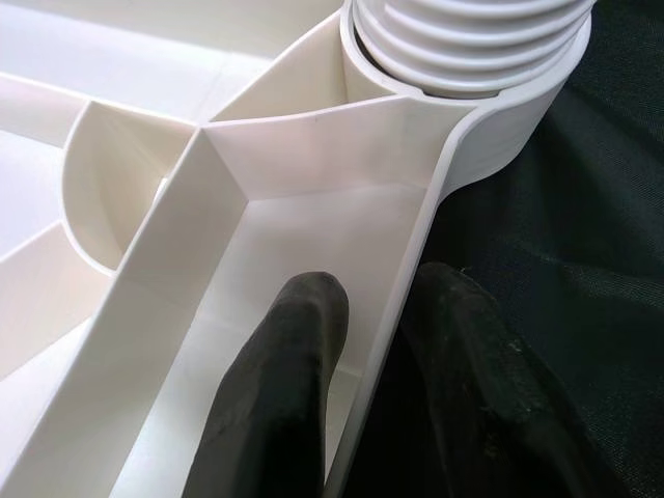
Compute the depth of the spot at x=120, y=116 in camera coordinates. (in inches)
~5 inches
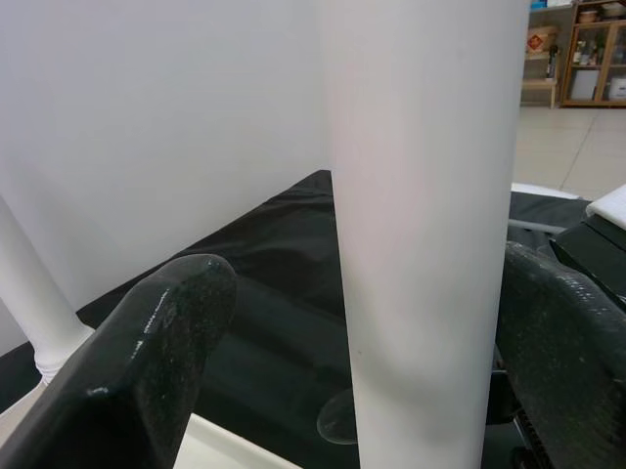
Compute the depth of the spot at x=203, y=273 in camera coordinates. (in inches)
~3 inches
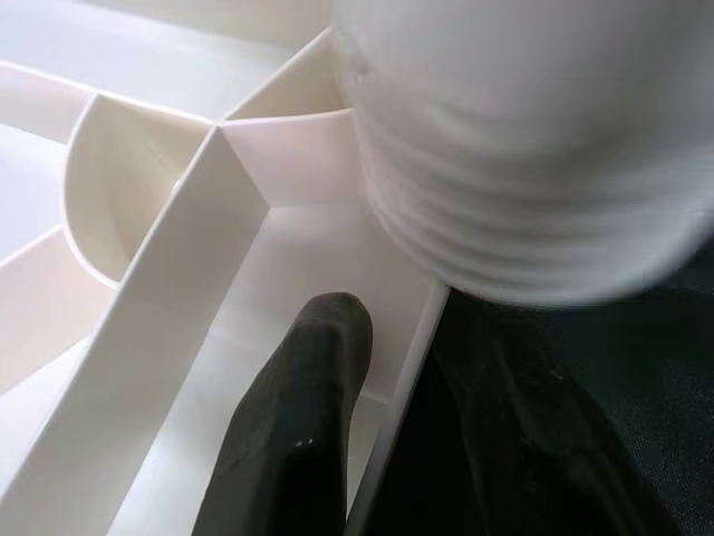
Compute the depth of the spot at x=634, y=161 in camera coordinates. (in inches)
~3 inches
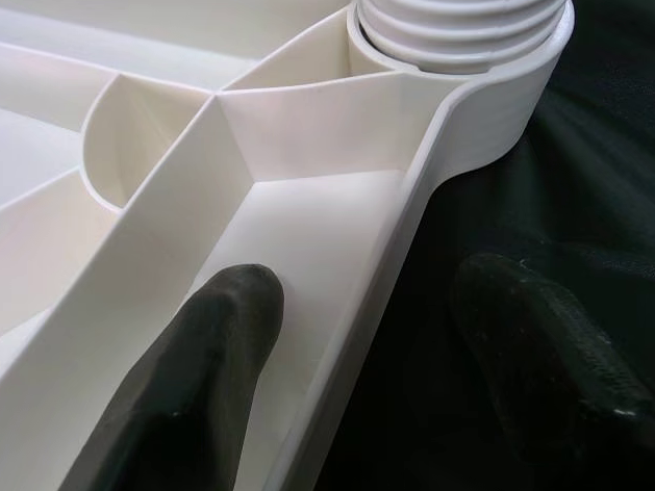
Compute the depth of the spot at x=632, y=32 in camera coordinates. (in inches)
~6 inches
